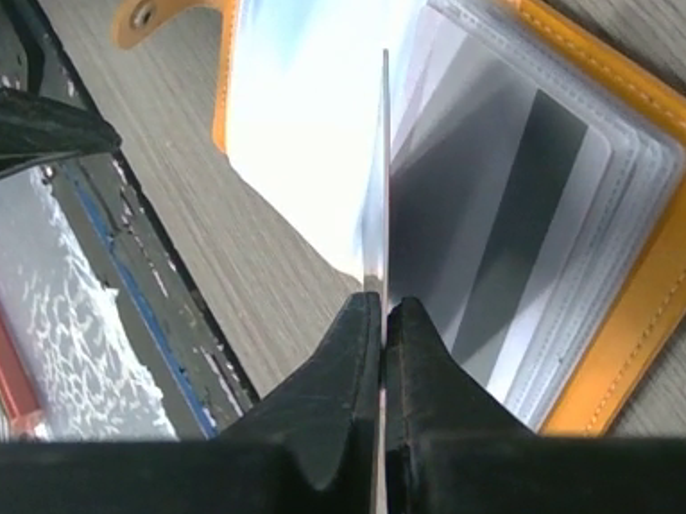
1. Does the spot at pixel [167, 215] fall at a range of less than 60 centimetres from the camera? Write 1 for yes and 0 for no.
1
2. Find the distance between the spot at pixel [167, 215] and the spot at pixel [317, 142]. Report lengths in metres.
around 0.155 metres
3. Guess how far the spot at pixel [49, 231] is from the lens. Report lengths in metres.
around 0.515 metres
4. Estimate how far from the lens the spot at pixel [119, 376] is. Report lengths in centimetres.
around 48.5 centimetres
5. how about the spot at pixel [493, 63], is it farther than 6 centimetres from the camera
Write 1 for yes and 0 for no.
1
